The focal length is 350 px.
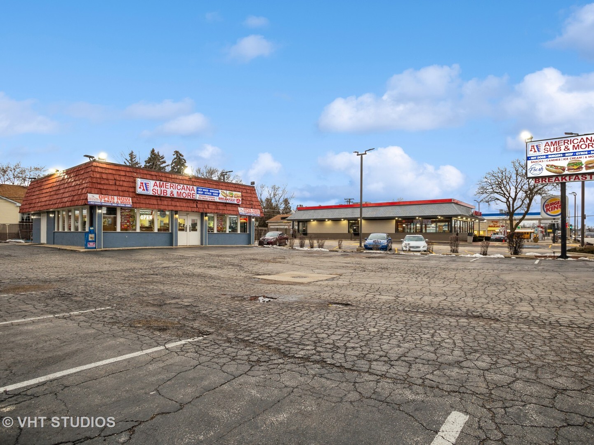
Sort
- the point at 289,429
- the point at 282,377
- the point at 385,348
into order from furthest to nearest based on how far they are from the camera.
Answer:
the point at 385,348, the point at 282,377, the point at 289,429

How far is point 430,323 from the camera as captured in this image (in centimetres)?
589

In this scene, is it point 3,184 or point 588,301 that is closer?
point 588,301

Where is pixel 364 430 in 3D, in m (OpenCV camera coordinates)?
(0.53, 1.63, 2.70)

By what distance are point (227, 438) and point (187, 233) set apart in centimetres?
2825

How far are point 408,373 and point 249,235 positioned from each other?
31469mm

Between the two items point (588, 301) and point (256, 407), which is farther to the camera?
point (588, 301)

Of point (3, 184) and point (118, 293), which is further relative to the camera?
point (3, 184)

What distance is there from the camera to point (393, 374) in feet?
12.3

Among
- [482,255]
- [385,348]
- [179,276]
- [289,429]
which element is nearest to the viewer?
[289,429]

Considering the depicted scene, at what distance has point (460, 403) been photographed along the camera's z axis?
3.10 m

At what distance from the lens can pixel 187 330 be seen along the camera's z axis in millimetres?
5452

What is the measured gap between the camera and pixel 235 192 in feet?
107

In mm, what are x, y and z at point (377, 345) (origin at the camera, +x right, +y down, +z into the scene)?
(1097, 1685, 4718)

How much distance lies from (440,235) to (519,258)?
90.9ft

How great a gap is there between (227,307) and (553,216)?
38.8 m

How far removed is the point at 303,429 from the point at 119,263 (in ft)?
51.0

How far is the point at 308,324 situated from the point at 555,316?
4.66 metres

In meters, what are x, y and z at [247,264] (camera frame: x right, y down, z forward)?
(-2.29, 1.97, 16.09)

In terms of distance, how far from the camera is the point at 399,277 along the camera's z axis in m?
12.0

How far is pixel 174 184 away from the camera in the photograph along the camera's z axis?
91.1ft

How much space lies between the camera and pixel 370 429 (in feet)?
8.90

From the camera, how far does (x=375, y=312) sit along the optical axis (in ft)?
22.2
